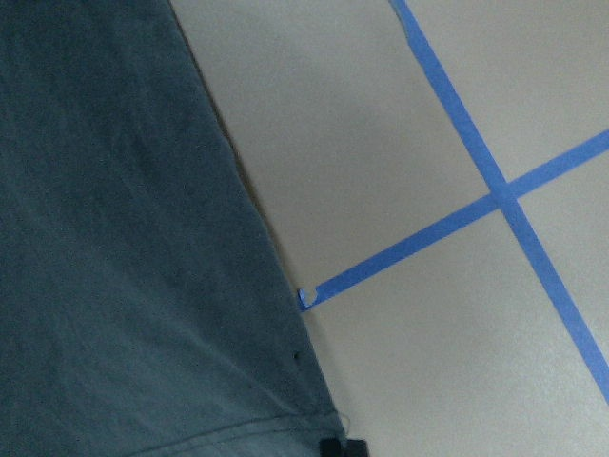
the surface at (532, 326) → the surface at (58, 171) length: 28.8 cm
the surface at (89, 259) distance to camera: 25.9 cm
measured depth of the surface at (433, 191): 25.0 cm
